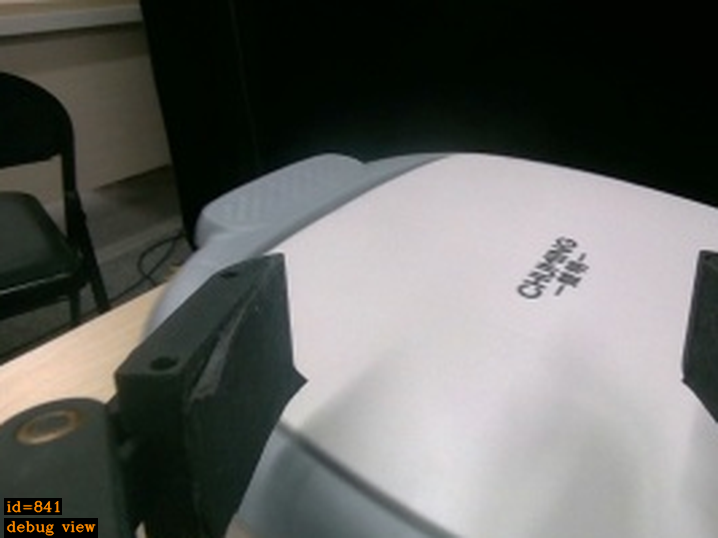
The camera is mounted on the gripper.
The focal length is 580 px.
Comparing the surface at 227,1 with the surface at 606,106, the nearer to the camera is the surface at 606,106.
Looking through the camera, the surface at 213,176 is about 161 centimeters away.
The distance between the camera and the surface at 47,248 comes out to 110 centimeters.
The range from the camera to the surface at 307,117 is 156 centimeters.
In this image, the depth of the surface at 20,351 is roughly 150 centimeters.
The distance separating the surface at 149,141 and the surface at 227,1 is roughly 61 centimeters.
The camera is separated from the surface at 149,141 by 186 centimeters.
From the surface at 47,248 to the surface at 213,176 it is 57 centimeters.
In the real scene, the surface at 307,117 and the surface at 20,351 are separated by 90 centimeters, point to point.
